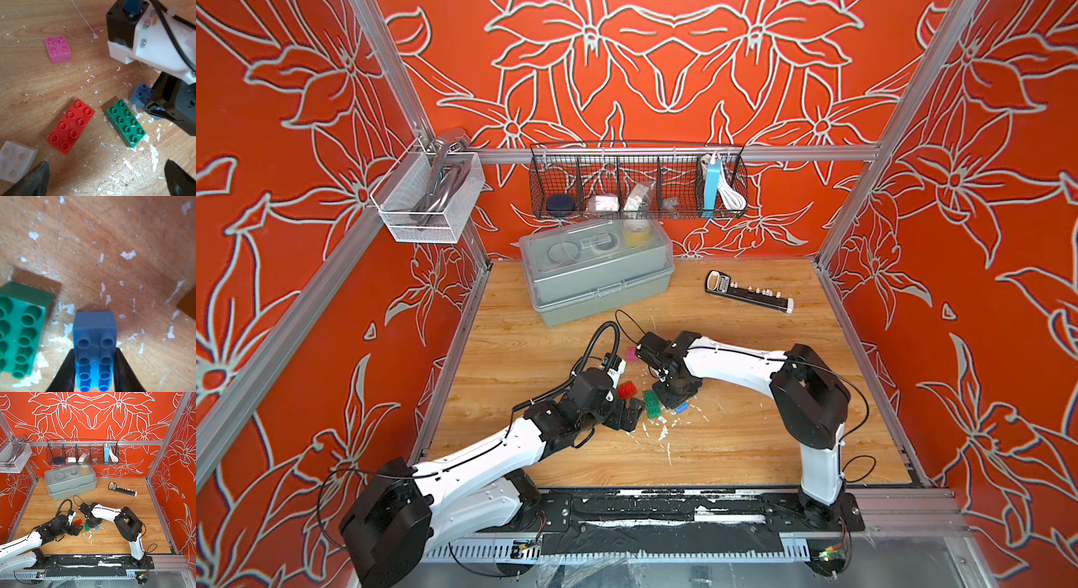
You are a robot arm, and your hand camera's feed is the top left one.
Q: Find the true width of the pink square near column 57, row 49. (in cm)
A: 3.2 centimeters
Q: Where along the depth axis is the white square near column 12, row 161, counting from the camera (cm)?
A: 12.4 centimeters
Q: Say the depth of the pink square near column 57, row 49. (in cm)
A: 17.9 centimeters
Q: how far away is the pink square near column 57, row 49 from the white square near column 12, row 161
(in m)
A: 0.147 meters
